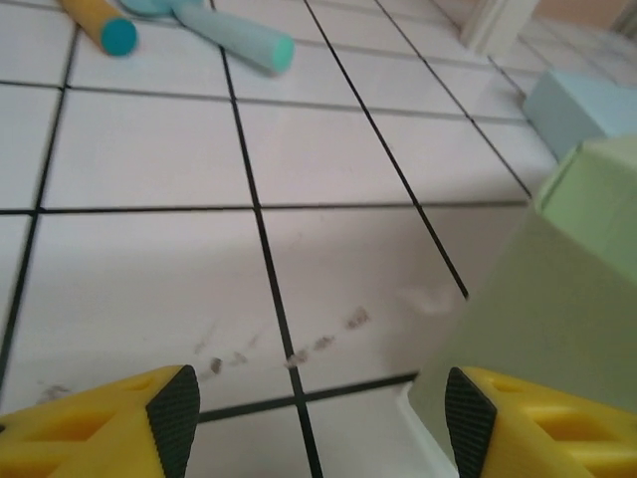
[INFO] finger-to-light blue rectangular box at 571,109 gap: 0.332 m
